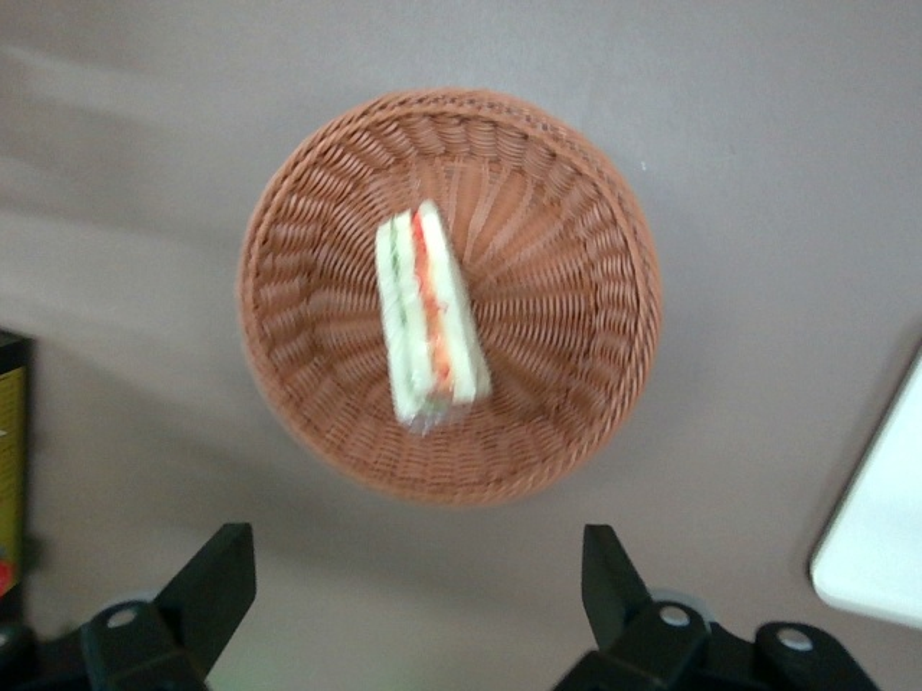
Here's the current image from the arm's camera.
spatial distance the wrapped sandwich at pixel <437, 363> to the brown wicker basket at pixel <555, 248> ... 138mm.
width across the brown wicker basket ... 287mm.
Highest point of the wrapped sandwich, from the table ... 116mm.
